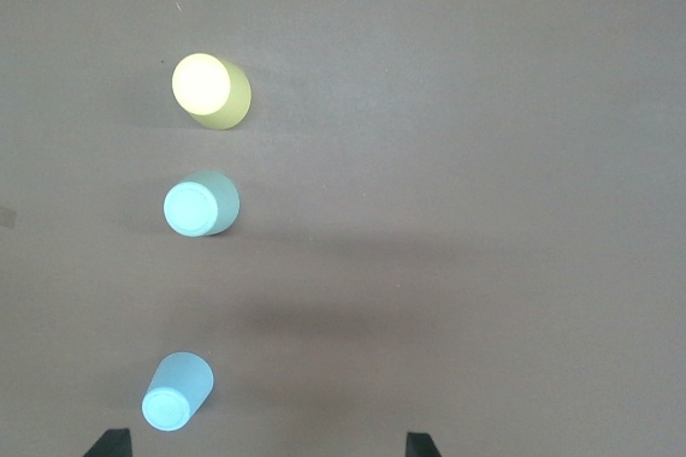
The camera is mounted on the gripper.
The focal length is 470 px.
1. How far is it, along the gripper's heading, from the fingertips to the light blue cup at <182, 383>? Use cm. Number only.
36.8
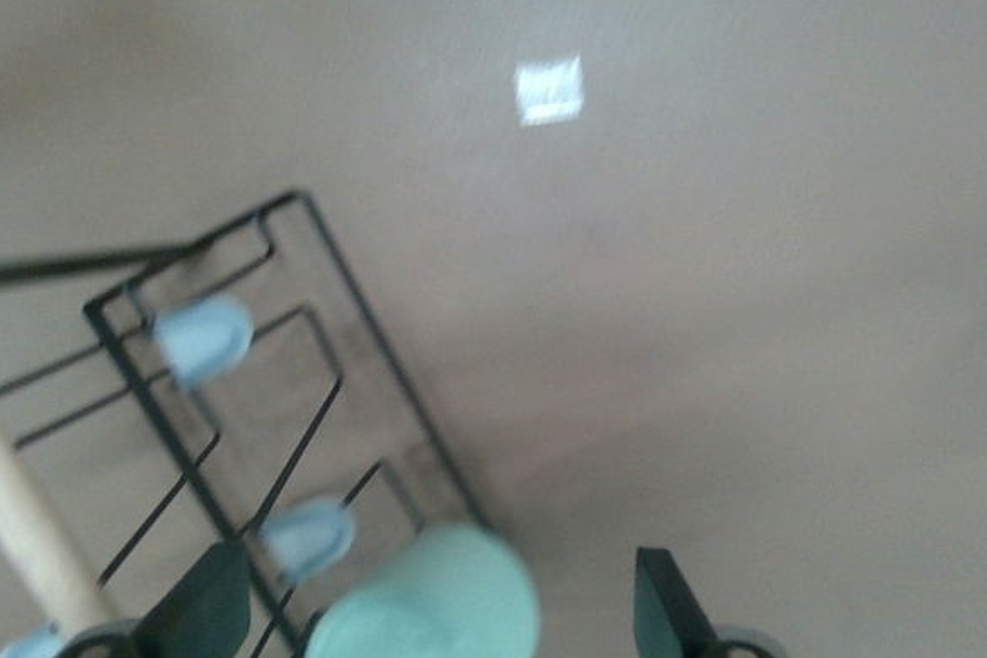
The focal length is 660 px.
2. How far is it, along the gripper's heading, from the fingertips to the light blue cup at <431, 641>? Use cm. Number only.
4.1
